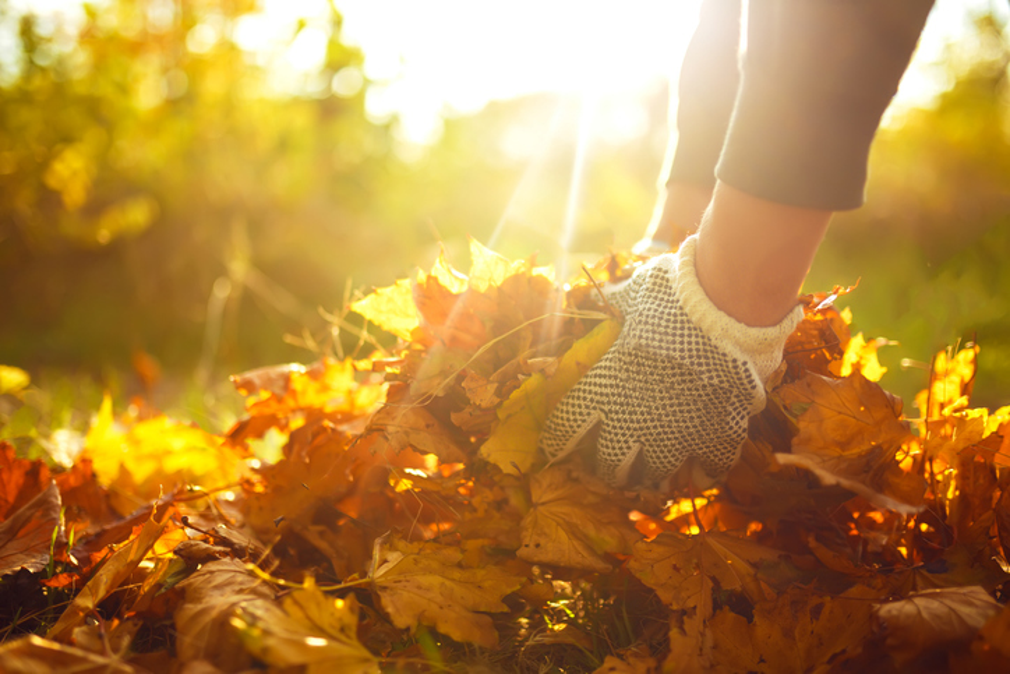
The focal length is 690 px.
The nearer to the camera, of the maple leaf located at 155,458 and the fallen leaf located at 541,402, is the fallen leaf.
The knitted glove located at 668,378 is roughly 12.4 centimeters across.
The maximum extent of the glove cuff is roughly 8.9 centimeters.
A straight line from the glove cuff located at 728,327 to the knitted glove located at 668,378 would be 5.0 centimeters long.
